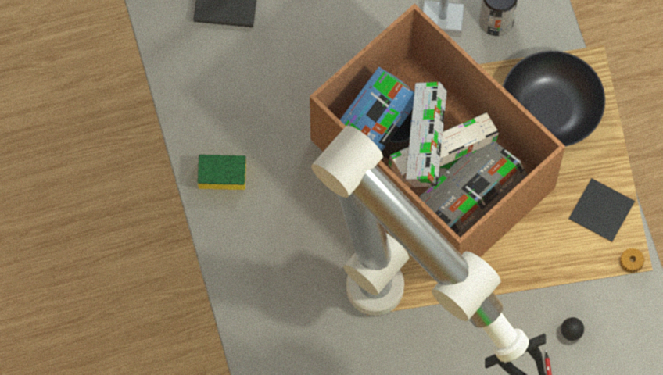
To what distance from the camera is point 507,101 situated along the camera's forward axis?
4.57 m

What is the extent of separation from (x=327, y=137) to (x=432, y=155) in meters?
0.22

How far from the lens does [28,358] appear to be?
17.499 ft

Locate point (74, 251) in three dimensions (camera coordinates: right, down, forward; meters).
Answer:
(-0.541, 0.136, 5.412)

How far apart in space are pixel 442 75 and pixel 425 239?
622mm

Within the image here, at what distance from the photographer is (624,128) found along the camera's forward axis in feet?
18.05

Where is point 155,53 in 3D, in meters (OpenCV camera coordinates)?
(-0.331, -0.252, 4.823)

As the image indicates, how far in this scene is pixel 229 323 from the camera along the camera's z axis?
15.244 feet

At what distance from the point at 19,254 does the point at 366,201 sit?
1.44 m

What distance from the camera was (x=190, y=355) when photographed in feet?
17.51

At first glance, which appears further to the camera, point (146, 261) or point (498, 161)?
point (146, 261)

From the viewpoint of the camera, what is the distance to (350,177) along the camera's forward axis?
4.12 m

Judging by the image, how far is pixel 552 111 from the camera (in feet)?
15.67

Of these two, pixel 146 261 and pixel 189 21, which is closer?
pixel 189 21

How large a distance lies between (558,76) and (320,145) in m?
0.47

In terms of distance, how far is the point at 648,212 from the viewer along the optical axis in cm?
544.0
